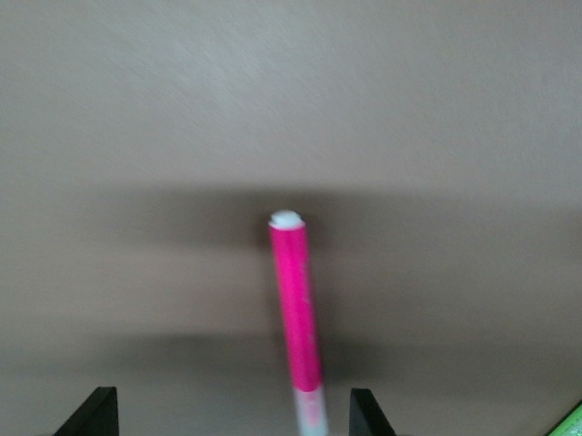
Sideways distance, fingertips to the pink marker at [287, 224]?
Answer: Right 2.4 cm.
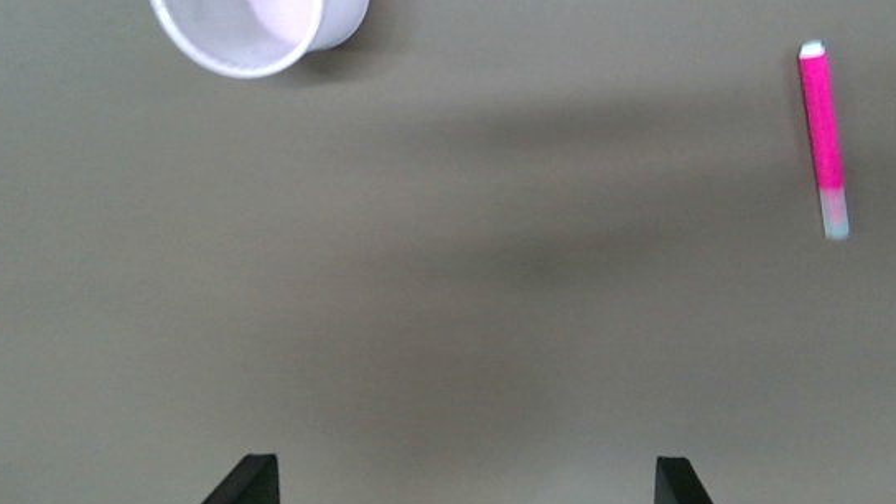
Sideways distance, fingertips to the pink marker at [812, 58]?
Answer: Right 19.7 cm.
